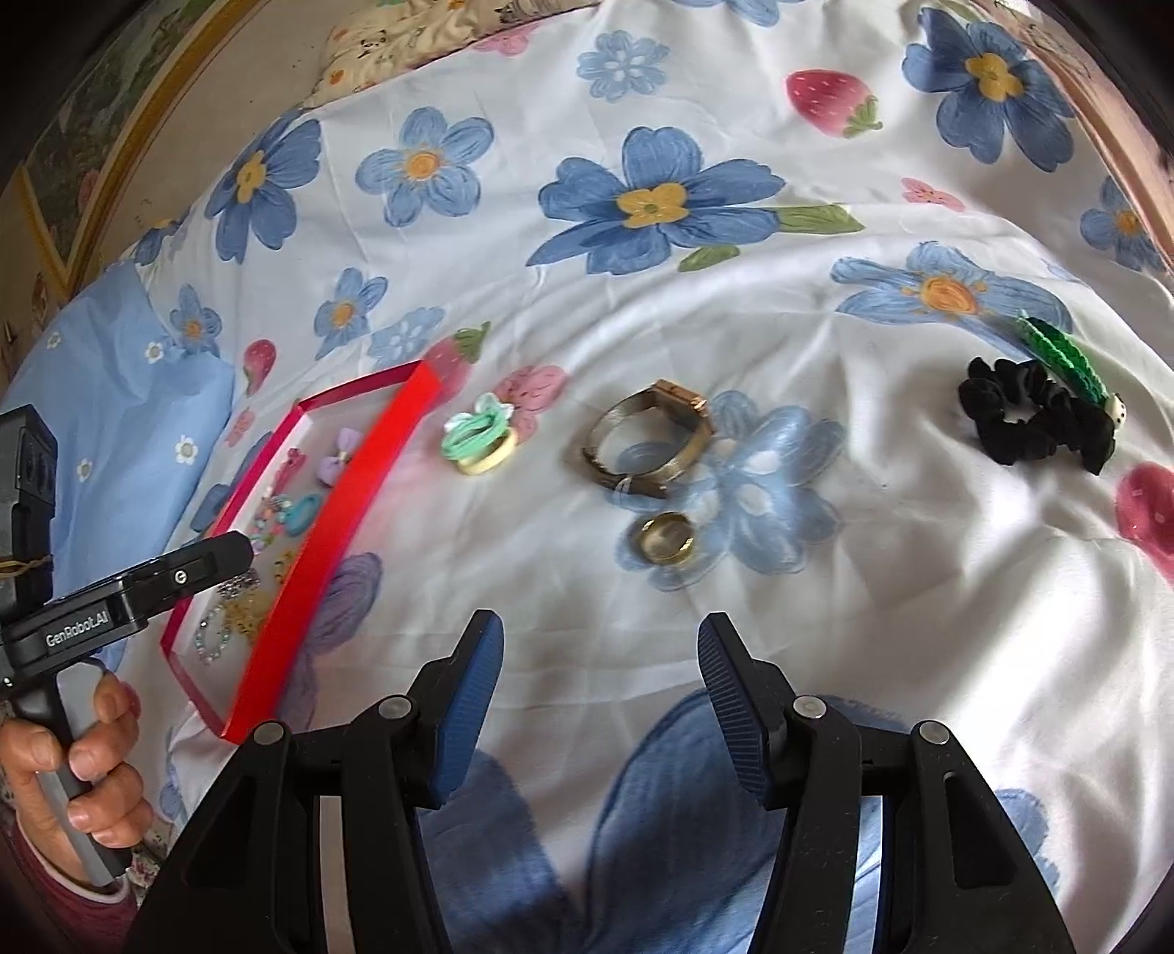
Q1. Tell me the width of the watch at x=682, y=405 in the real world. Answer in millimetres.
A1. 60 mm

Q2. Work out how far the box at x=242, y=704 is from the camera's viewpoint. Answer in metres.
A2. 0.167 m

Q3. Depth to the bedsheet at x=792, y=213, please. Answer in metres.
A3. 0.326 m

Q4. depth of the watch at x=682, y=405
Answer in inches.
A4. 8.1 in

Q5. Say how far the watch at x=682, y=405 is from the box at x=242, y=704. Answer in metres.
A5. 0.277 m

